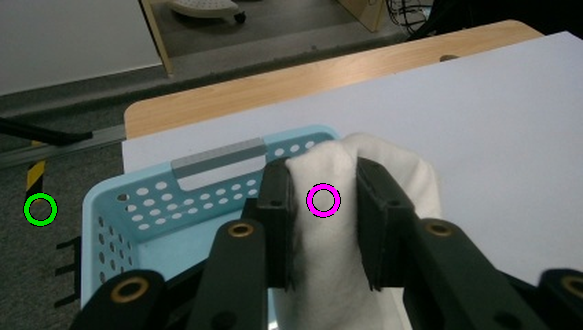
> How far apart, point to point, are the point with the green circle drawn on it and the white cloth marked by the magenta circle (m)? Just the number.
1.279
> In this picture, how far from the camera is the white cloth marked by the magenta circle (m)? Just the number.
0.093
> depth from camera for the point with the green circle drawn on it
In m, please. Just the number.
1.016
